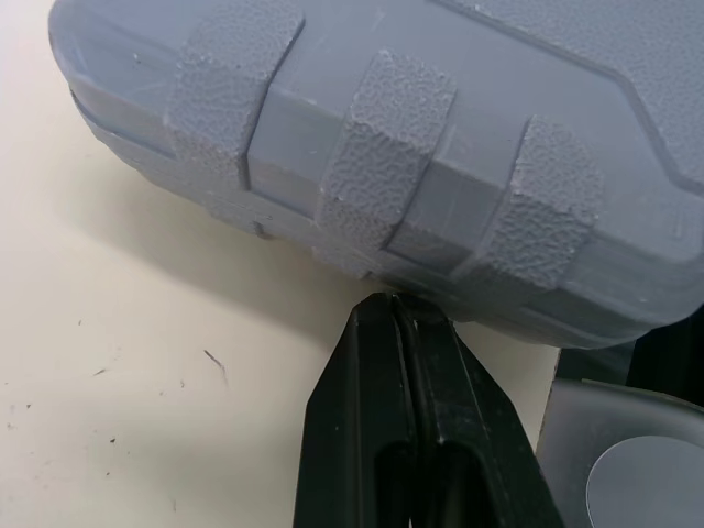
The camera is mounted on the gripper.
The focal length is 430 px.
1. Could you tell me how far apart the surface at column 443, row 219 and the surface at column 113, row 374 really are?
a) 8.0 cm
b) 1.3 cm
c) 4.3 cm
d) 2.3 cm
a) 8.0 cm
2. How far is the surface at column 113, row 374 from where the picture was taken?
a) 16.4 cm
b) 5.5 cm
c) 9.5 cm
c) 9.5 cm
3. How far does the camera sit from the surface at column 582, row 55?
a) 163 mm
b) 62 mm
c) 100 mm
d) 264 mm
b) 62 mm
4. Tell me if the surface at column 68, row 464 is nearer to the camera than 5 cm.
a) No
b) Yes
a) No
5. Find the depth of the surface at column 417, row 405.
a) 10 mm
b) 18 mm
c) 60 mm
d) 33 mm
c) 60 mm
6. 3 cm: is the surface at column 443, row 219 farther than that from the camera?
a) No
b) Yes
b) Yes
